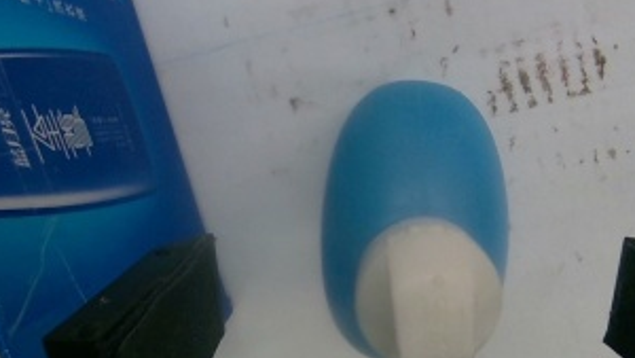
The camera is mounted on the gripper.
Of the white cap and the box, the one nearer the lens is the white cap.
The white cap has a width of 32 millimetres.
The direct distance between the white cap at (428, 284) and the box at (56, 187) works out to 142 millimetres.
